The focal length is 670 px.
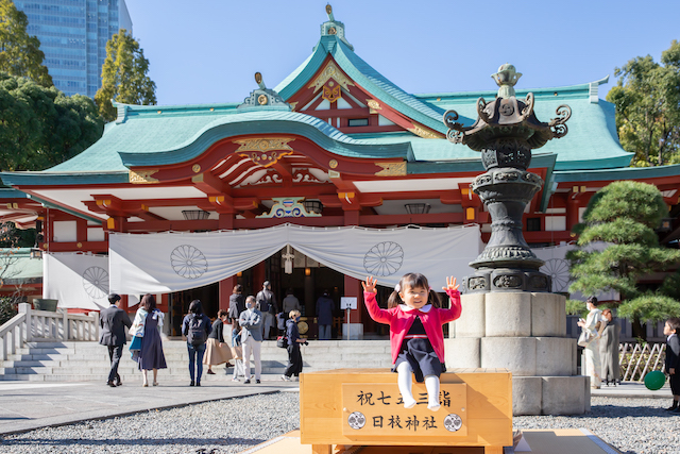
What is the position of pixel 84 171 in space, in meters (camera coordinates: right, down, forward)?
(-5.45, -1.18, 14.19)

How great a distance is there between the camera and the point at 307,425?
3859 millimetres

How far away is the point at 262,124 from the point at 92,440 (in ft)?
28.3

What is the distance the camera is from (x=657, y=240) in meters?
12.5

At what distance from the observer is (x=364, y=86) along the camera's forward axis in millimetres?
15883

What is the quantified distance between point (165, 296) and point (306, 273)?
11.8ft

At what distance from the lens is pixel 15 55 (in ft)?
87.9

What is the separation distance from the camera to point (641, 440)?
220 inches

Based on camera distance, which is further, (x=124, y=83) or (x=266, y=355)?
(x=124, y=83)

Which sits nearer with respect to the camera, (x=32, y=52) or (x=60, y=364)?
(x=60, y=364)

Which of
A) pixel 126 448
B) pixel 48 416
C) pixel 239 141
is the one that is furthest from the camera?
pixel 239 141

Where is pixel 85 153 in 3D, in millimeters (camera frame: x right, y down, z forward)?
(-6410, -1847, 16766)

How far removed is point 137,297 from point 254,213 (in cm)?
330

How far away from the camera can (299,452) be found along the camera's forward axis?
14.4 ft

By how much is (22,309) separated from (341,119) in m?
8.40

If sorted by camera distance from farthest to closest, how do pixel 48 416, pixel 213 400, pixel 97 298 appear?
pixel 97 298 > pixel 213 400 > pixel 48 416

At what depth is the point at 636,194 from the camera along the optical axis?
1245 cm

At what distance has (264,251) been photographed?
1438cm

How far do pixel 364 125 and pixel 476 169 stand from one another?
4.04 m

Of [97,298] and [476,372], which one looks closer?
[476,372]

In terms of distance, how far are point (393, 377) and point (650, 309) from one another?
9.32m

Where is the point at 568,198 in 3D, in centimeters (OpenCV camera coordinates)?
(534, -67, 1551)

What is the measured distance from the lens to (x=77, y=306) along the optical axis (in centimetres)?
1577
